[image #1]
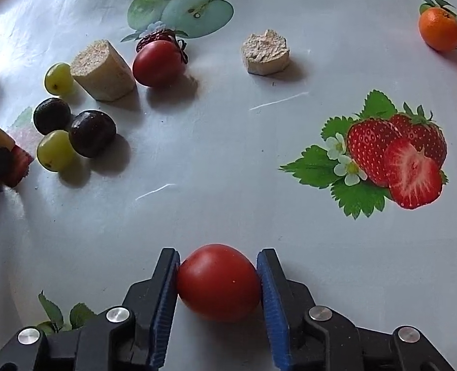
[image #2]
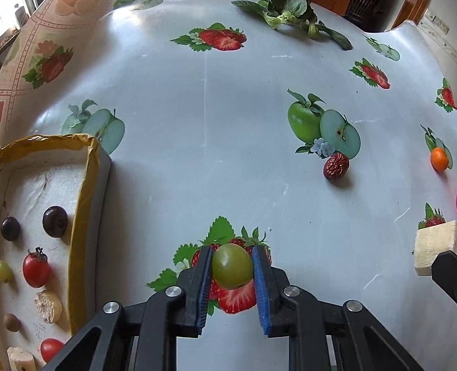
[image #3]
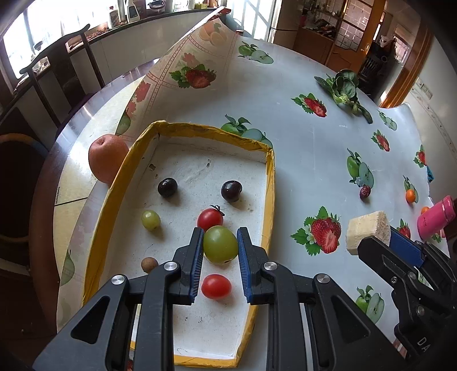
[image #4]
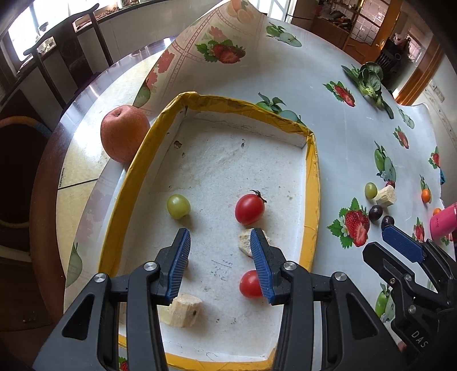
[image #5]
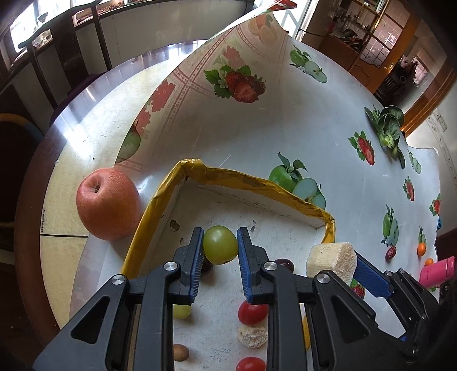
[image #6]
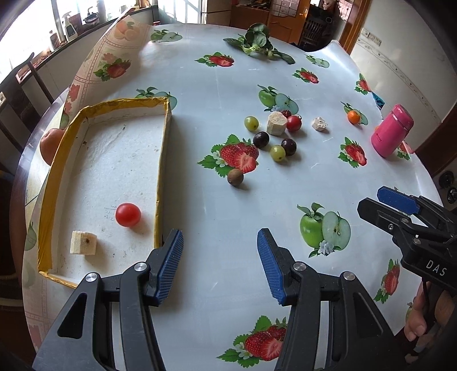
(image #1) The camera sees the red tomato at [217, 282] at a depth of 10cm.
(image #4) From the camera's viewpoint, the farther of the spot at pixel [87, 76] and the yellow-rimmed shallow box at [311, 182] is the spot at pixel [87, 76].
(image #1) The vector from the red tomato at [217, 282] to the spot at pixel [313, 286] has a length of 5cm.
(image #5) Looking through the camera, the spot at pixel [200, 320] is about 15cm away.
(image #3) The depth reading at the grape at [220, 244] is 11cm.
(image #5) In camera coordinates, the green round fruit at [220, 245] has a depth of 11cm.
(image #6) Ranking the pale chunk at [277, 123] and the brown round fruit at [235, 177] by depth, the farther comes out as the pale chunk.
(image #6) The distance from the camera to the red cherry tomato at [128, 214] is 19cm.
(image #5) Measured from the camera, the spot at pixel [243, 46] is 21cm away.
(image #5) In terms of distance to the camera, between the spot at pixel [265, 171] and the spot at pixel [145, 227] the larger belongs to the spot at pixel [265, 171].
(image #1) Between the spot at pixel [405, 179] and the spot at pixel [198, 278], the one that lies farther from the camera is the spot at pixel [405, 179].
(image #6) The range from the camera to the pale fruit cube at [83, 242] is 16cm.
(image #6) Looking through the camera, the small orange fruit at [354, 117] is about 31cm away.
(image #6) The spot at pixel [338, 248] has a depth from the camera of 20cm.
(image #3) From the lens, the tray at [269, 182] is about 23cm away.
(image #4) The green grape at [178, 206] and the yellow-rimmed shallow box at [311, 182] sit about 15cm from each other.
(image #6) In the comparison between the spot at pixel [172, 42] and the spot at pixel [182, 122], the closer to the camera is the spot at pixel [182, 122].
